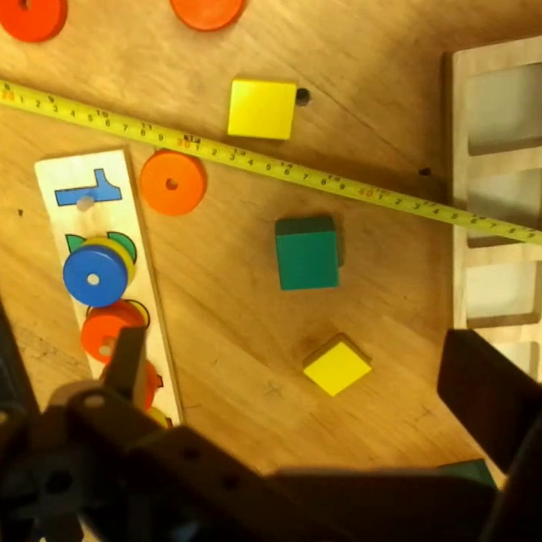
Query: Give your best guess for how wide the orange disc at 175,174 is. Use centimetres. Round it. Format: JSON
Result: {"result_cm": 4}
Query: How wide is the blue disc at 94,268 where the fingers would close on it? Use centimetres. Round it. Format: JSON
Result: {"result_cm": 4}
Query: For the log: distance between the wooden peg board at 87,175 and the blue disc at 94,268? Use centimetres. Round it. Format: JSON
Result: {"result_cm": 5}
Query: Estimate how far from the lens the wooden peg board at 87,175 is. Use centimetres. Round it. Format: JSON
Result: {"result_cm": 31}
